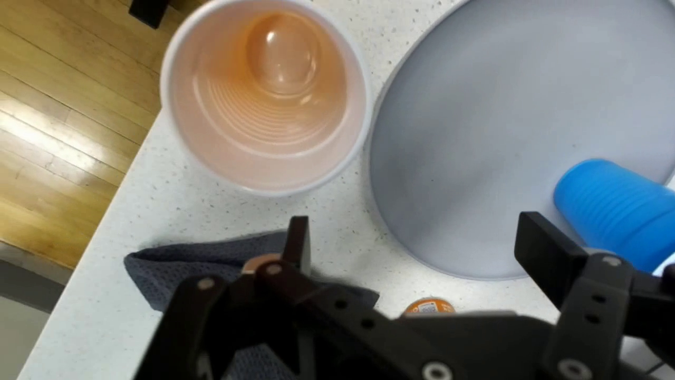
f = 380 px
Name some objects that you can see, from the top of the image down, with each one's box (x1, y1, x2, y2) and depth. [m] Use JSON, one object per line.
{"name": "gray round plate", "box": [369, 0, 675, 279], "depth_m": 0.309}
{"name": "blue plastic cup", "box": [554, 159, 675, 272], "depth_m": 0.280}
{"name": "dark gray cloth", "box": [124, 231, 379, 380], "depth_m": 0.297}

